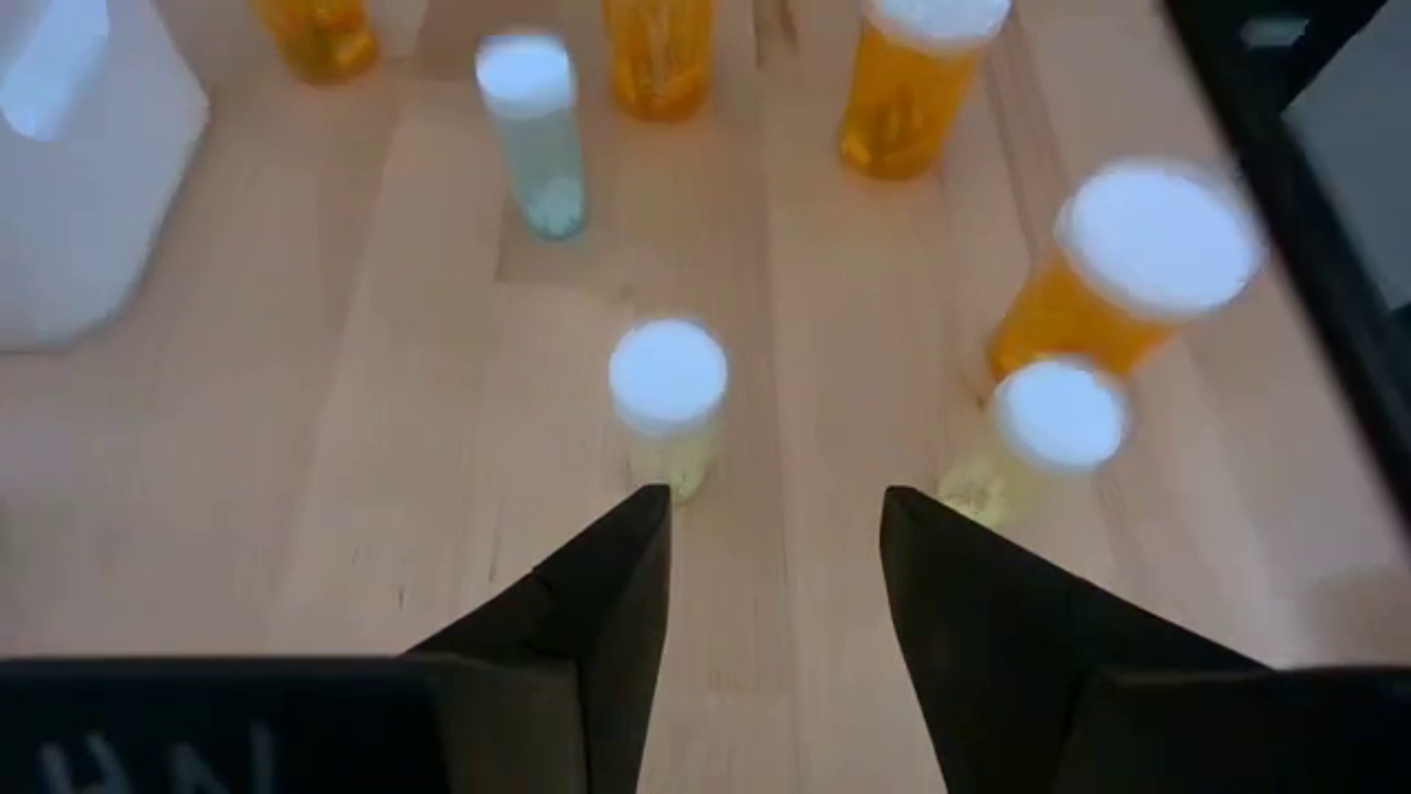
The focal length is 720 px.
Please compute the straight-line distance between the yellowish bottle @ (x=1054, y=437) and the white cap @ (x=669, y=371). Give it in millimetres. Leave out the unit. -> 87
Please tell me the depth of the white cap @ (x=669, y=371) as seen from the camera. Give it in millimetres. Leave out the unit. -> 159
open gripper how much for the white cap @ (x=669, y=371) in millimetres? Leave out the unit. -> 26
